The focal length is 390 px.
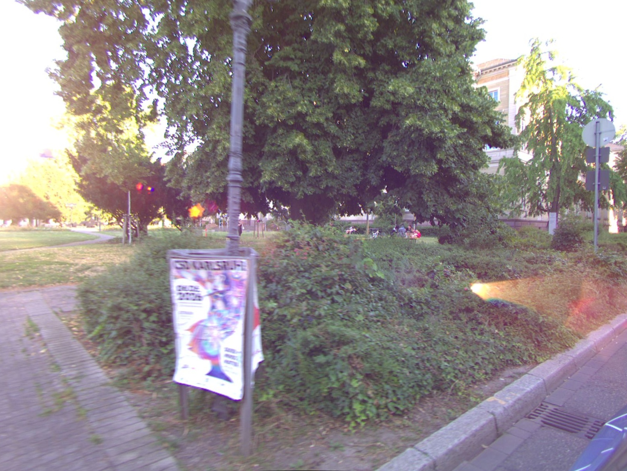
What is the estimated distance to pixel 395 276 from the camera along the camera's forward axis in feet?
19.8

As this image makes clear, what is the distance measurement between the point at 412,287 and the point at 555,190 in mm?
33703

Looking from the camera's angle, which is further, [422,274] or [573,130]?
[573,130]

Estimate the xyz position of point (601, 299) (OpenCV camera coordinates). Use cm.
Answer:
(494, 106, 678)

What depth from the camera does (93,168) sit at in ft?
37.8

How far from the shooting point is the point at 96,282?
14.4ft

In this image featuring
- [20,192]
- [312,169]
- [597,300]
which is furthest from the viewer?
[20,192]

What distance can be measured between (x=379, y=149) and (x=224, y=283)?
23.5ft

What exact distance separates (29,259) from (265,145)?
7.26 m

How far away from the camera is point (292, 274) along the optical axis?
4368mm

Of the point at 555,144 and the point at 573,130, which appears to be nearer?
the point at 573,130

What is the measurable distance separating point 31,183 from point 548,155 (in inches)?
3270

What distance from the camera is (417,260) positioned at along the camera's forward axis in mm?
6802

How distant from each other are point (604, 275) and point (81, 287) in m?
8.09

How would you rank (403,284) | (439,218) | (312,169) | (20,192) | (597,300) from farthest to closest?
(20,192)
(439,218)
(312,169)
(597,300)
(403,284)

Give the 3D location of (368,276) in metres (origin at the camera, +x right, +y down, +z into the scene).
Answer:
(0.76, 0.54, 5.41)

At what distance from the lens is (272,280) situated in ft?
15.1

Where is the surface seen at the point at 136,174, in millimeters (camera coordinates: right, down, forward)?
(-7778, -2563, 16958)

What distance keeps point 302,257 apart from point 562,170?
117ft

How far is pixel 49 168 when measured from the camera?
76.4m

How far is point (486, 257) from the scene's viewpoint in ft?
23.9

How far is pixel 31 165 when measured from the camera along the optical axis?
7387 cm
